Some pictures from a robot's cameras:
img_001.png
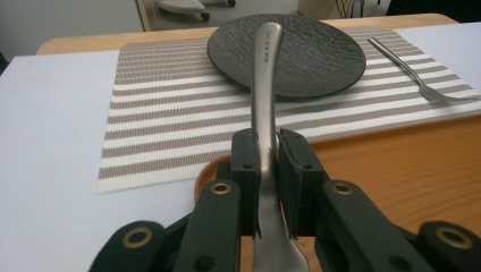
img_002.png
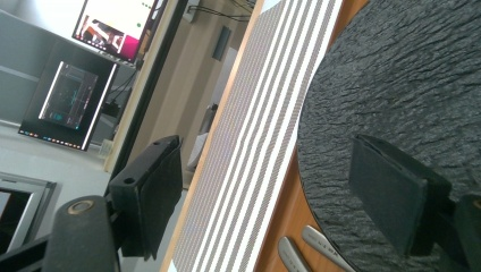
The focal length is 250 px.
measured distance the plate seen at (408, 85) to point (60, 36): 199 cm
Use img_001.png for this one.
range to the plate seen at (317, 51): 35 cm
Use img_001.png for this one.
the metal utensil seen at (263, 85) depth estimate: 12 cm
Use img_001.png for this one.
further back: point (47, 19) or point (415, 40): point (47, 19)
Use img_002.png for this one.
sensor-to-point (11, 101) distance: 155 cm
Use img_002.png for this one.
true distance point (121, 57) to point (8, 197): 95 cm
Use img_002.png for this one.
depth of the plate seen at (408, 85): 15 cm
